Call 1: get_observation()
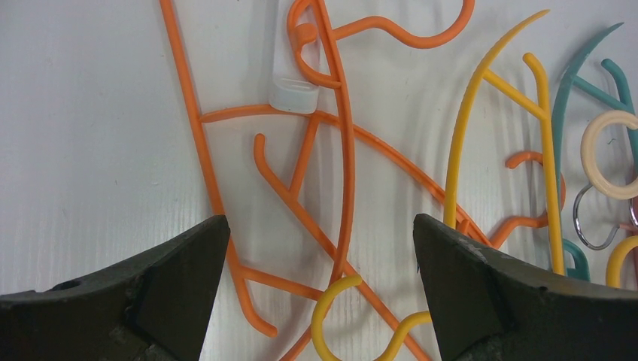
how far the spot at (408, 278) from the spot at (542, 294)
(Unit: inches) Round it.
7 inches.
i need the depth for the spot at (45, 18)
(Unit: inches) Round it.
8 inches.
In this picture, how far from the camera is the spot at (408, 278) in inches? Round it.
9 inches.
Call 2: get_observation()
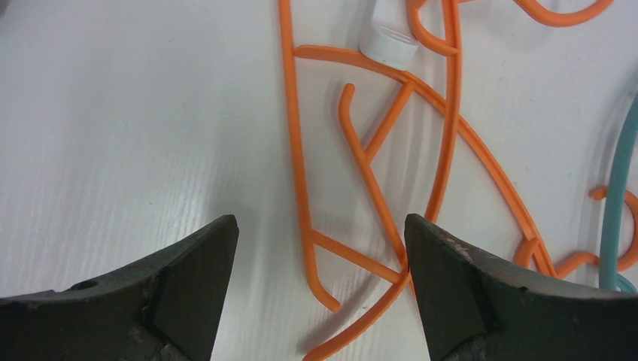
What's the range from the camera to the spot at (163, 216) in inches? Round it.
7 inches.
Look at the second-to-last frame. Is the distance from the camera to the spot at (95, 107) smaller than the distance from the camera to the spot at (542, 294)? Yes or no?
No.
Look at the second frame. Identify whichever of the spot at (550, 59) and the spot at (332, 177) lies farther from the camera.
The spot at (550, 59).
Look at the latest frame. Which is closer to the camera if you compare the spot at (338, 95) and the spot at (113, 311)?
The spot at (113, 311).
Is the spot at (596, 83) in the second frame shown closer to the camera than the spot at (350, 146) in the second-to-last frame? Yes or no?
No.
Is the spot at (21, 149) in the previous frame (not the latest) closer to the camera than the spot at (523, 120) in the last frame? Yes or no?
Yes.
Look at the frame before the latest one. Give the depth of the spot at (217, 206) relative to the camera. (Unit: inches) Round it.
8 inches.
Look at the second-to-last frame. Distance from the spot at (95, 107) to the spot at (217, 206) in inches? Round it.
4 inches.
